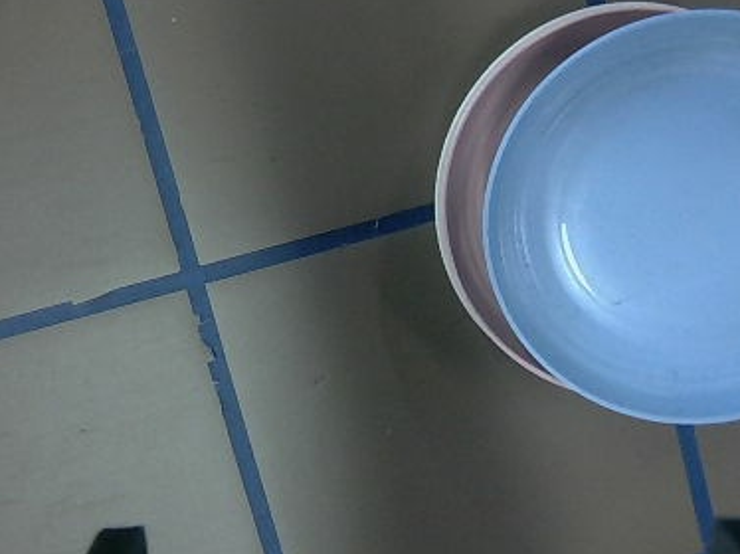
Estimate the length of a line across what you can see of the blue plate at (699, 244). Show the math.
True size: about 19.5 cm
Edge pixels: (659, 16), (739, 415)
Size in pixels = sqrt((739 - 659)^2 + (415 - 16)^2) = 407 px
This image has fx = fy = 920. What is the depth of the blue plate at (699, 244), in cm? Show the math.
Distance = focal length * true size / size in pixels = 920 * 19.5 / 407 = 44.1 cm
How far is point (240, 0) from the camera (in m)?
0.47
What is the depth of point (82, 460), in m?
0.50
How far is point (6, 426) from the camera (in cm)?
49.1
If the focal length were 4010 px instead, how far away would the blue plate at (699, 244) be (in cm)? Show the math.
Distance = focal length * true size / size in pixels = 4010 * 19.5 / 407 = 192.1 cm
